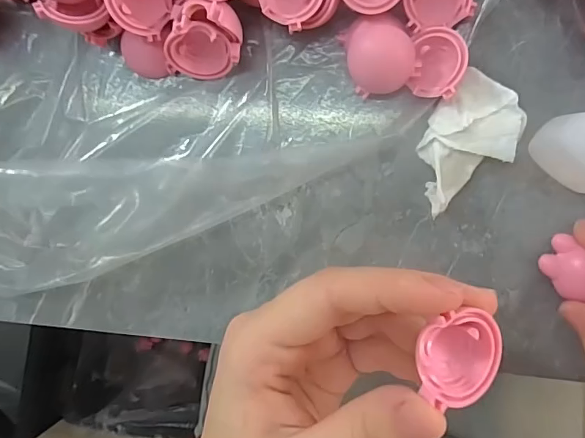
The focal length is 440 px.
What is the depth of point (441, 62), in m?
0.182
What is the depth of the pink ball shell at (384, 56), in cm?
19.5
